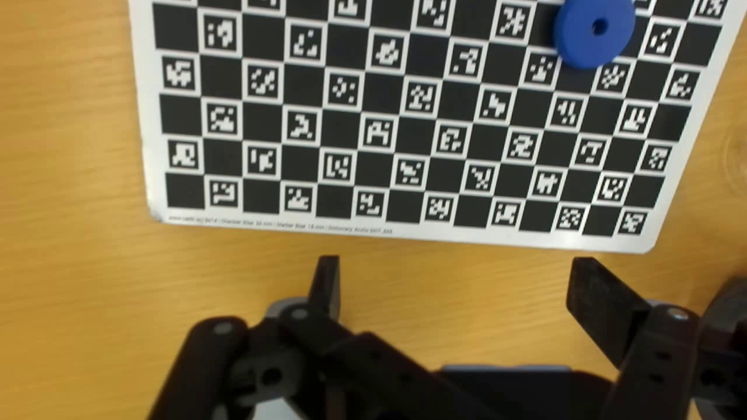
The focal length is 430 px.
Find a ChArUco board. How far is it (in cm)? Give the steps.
Position in the image: (420, 117)
Edges: (140, 126), (700, 126)
Size in pixels = 700 − 140 = 560 px
Actual size ≈ 30.0 cm
Distance from the camera = focal length × actual size ÷ size in pixels = 430 × 30.0 ÷ 560 = 23.0 cm
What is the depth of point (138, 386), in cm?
27.7
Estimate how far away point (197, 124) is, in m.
0.218
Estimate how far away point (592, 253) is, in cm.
27.2
